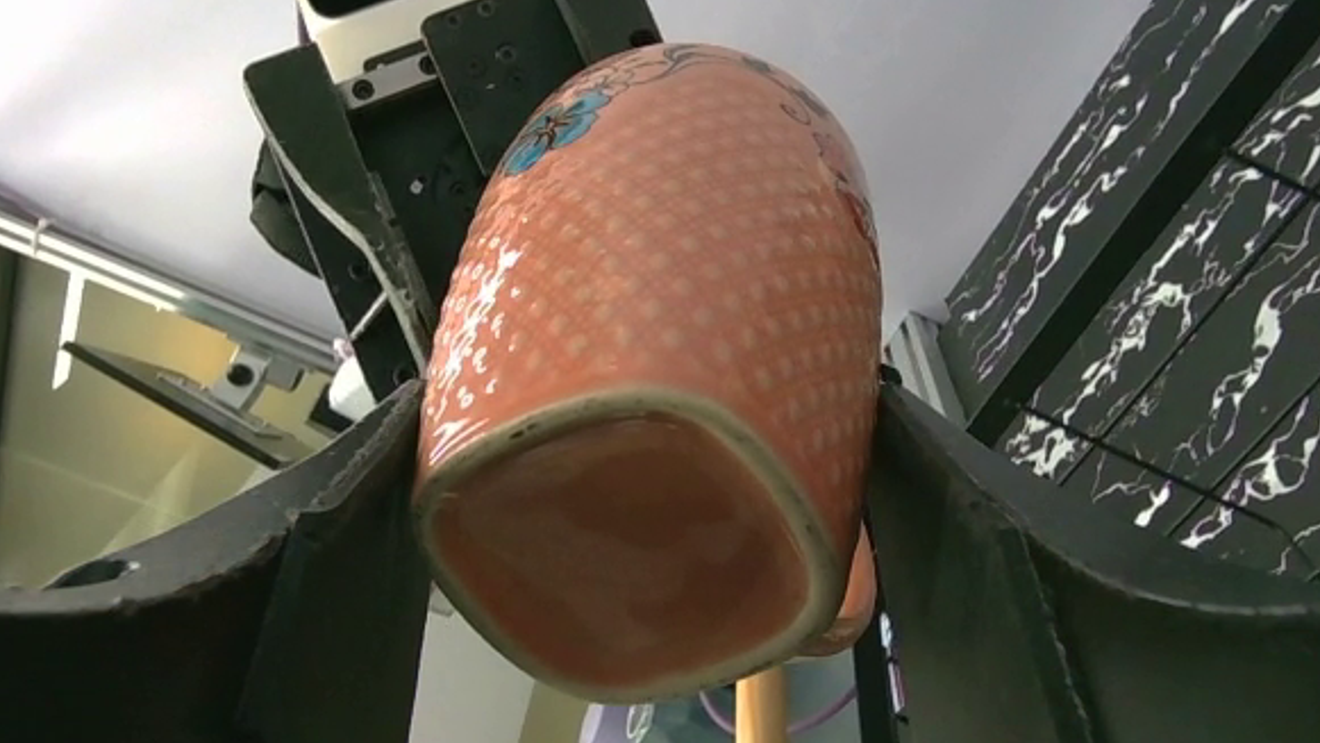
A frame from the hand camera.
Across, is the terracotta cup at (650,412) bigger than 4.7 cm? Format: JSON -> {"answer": true}
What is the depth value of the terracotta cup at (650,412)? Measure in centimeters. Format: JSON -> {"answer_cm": 10.0}
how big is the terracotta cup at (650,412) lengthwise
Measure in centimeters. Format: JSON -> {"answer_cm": 10.8}
